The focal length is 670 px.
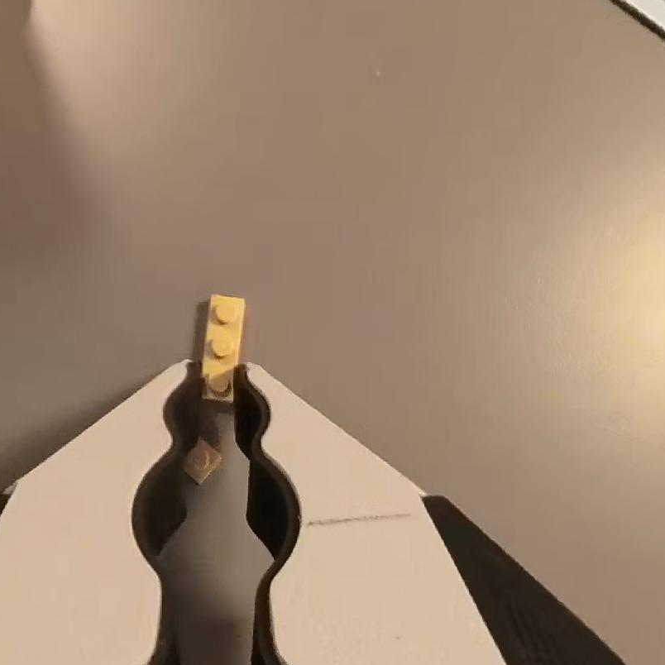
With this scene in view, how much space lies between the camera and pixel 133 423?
10.7 cm

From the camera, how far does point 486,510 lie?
0.158 m

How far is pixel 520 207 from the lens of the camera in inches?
7.04

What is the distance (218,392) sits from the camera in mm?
150

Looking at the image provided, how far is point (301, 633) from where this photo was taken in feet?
0.233

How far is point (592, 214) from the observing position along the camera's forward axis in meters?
0.182
